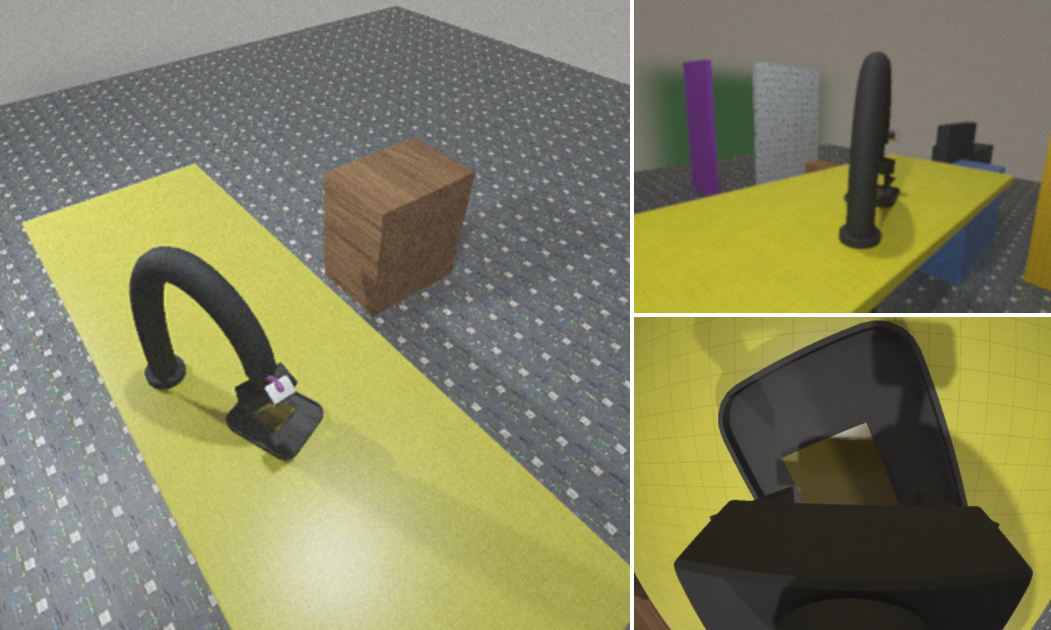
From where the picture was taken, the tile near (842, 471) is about 17.5 cm away.
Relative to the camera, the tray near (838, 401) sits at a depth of 16.1 cm.
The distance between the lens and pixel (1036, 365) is 13.6 cm.
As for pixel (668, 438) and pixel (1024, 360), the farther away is pixel (668, 438).
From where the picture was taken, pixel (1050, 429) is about 15.1 cm away.
